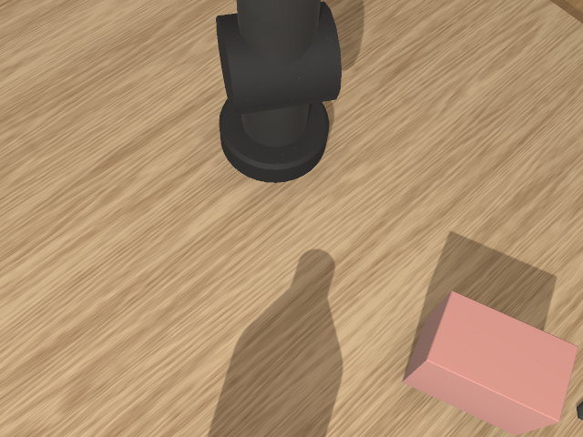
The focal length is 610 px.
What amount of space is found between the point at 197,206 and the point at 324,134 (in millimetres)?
151

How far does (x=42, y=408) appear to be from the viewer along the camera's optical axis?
532 millimetres

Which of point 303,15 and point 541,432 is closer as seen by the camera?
point 303,15

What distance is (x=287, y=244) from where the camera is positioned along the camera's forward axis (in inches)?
24.09

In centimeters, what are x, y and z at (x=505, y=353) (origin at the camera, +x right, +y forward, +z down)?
(16.9, 48.3, 10.7)

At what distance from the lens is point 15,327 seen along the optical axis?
0.562 metres

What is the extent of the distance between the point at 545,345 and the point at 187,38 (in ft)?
1.673

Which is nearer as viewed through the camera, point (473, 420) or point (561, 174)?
point (473, 420)

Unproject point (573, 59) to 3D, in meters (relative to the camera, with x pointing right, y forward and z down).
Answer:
(0.341, 0.737, -0.192)

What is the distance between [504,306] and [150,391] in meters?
0.344

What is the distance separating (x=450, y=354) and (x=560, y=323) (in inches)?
6.86

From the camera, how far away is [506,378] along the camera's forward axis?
0.474m

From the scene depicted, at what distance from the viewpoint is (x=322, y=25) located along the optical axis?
51.4 cm

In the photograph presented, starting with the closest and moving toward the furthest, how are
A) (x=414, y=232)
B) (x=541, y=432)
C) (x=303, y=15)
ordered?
(x=303, y=15), (x=541, y=432), (x=414, y=232)

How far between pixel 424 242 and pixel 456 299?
4.99 inches

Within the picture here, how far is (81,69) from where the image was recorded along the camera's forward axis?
0.694m

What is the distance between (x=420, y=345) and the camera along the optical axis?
544 millimetres

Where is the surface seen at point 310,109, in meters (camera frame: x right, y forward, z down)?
(0.020, 0.643, -0.115)

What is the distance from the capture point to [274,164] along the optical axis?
611mm

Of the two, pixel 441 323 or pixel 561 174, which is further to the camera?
pixel 561 174

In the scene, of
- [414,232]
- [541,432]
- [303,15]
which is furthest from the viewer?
[414,232]

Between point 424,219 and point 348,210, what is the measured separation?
8.0 centimetres

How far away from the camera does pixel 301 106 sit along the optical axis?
0.577 m
